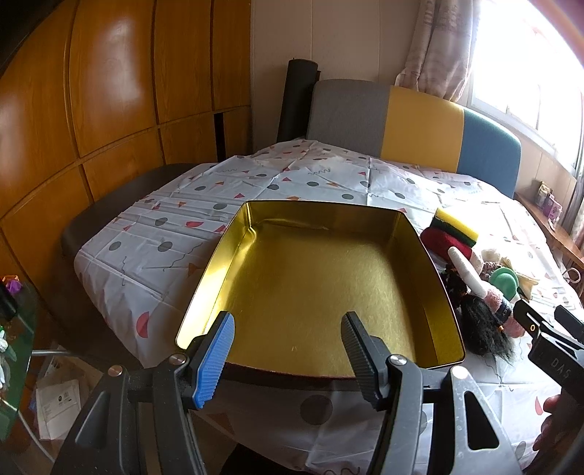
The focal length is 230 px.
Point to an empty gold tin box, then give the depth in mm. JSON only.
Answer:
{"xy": [313, 277], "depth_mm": 300}

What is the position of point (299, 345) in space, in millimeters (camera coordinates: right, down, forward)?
(13, 95, 225)

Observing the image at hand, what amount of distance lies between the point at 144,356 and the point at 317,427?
20.9 centimetres

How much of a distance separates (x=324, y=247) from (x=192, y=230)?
0.24m

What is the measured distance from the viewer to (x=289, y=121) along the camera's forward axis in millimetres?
1048

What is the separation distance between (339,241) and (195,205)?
323 mm

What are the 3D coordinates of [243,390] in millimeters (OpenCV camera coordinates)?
(-43, 133, 189)

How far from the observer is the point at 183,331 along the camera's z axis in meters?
0.18

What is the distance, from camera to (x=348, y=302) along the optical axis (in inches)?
10.51

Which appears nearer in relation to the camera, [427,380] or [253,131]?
[427,380]

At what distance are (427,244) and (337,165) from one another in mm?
395

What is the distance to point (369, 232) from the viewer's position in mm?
371

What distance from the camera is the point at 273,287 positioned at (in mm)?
288

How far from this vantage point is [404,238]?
0.32 meters

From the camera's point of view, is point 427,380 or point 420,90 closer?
point 427,380

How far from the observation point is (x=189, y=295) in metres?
0.27

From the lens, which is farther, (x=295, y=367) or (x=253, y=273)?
(x=253, y=273)

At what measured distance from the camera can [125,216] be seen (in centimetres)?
44.4
